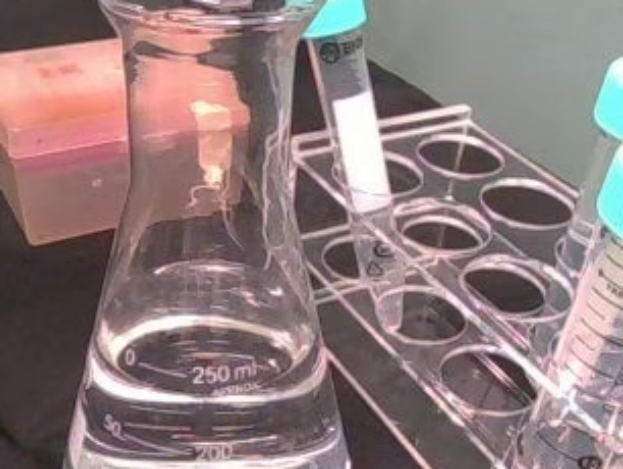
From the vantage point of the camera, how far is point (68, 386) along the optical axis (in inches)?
10.51

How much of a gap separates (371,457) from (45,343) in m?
0.124

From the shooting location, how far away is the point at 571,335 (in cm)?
19.6

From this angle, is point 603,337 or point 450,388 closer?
point 603,337

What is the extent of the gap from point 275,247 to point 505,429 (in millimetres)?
98

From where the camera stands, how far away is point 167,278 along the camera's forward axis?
6.99 inches

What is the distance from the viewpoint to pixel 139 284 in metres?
0.181

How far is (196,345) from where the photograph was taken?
0.597 feet

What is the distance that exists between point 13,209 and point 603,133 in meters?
0.247

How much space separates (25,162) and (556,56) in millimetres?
688

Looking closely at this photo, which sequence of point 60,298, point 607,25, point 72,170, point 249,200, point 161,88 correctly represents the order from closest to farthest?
point 161,88 → point 249,200 → point 60,298 → point 72,170 → point 607,25

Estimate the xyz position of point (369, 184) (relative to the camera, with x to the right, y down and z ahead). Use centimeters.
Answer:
(1.9, -1.6, 26.8)

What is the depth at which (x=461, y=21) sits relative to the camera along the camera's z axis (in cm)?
98.7

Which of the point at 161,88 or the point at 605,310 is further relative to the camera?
the point at 605,310

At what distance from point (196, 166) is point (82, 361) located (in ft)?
0.468

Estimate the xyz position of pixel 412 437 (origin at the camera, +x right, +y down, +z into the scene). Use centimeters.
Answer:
(3.3, 6.7, 26.2)

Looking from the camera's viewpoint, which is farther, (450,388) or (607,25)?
(607,25)

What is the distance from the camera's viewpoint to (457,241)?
10.76 inches

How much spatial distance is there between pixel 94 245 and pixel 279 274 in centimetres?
17.7

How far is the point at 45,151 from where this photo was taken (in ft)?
1.048

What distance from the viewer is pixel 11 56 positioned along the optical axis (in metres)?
0.370

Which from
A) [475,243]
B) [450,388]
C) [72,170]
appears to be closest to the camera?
[450,388]

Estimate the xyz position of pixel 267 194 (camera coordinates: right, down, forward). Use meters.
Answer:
(-0.009, -0.008, 0.172)
